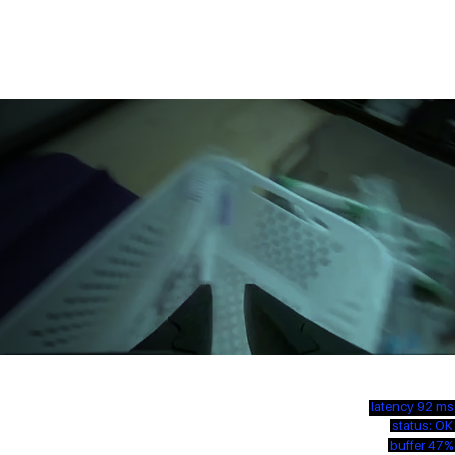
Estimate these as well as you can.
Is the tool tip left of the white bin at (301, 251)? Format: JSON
{"estimate": true}

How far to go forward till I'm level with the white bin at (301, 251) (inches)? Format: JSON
{"estimate_in": 4.1}

